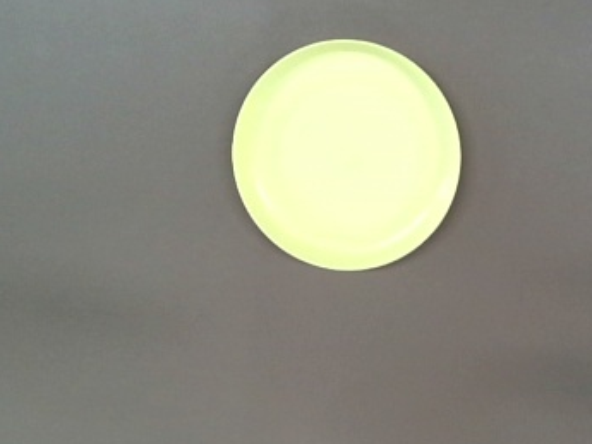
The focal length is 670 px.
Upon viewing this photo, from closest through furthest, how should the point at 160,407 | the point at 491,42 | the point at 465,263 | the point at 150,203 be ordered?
the point at 491,42 → the point at 465,263 → the point at 150,203 → the point at 160,407

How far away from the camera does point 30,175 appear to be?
0.608 m

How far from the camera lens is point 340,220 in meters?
0.568

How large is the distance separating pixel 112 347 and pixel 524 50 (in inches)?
17.48

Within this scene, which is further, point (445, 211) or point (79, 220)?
point (79, 220)

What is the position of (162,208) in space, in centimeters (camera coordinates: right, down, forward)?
(-11.3, -1.0, 59.5)

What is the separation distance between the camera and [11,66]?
592mm

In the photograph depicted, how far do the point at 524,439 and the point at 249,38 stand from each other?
0.427 meters

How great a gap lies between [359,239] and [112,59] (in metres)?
0.248

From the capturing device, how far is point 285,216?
57.5cm

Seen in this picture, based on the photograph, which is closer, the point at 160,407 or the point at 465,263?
the point at 465,263

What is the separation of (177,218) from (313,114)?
14.9cm

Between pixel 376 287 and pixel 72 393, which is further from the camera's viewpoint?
pixel 72 393

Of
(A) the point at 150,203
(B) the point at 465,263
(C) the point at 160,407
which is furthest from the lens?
(C) the point at 160,407

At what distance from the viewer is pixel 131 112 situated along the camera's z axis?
0.582m

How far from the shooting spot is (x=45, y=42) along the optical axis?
582mm

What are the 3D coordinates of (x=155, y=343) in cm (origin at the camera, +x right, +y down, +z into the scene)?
(-12.8, 11.3, 62.3)

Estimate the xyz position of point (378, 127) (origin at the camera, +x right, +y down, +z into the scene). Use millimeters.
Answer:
(68, -76, 549)

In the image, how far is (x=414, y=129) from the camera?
54.3cm

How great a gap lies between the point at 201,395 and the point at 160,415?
47mm

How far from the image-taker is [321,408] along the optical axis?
610 mm

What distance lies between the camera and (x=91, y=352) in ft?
2.086

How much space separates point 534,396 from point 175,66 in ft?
1.384
